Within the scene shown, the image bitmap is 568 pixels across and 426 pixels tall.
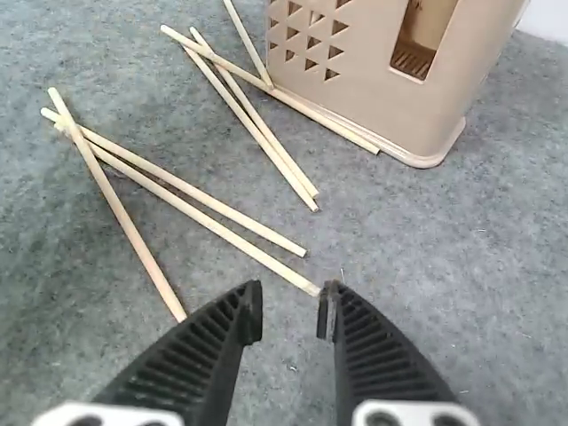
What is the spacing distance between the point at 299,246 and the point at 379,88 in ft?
0.345

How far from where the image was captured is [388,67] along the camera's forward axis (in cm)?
22.4

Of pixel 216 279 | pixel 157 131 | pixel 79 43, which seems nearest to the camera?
pixel 216 279

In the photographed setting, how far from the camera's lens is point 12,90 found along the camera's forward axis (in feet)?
0.890

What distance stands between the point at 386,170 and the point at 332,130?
0.046 meters

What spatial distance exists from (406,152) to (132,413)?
8.85 inches

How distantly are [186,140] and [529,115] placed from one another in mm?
250

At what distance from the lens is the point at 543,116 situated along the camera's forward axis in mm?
301

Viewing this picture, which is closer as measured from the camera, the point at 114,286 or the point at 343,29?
the point at 114,286

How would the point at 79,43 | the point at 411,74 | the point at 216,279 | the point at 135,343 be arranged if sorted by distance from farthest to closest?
the point at 79,43, the point at 411,74, the point at 216,279, the point at 135,343

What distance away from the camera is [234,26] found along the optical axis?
0.337 m

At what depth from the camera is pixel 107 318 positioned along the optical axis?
18.6 cm

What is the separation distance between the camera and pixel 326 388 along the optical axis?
17.5cm

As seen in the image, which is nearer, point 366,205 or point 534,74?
point 366,205

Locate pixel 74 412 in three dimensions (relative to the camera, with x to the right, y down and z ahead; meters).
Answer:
(-0.038, 0.034, 0.069)

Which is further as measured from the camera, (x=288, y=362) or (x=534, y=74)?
(x=534, y=74)

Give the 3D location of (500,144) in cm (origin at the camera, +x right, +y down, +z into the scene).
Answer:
(14.4, -4.8, 27.9)

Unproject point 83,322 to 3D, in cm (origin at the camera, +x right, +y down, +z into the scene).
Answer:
(-9.6, 5.0, 18.4)

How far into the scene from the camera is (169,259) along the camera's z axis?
0.206 m

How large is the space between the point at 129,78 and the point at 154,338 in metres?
0.193

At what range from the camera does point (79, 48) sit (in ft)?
0.996

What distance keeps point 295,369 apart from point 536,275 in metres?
0.141

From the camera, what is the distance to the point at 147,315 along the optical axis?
188 mm
